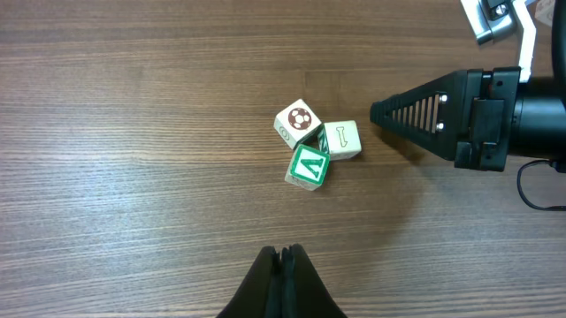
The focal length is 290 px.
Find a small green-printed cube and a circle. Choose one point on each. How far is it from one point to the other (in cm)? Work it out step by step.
Small green-printed cube: pixel (307, 169), depth ≈ 24.6 cm
Circle: pixel (299, 115), depth ≈ 25.7 cm
Offset across the image ≈ 4.8 cm
Depth offset = 25.7 - 24.6 = 1.1 cm
Distance = √(offset across the image² + depth offset²) = √(4.8² + 1.1²) = 4.9 cm
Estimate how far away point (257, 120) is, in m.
0.28
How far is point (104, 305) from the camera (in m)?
0.23
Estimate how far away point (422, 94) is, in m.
0.22
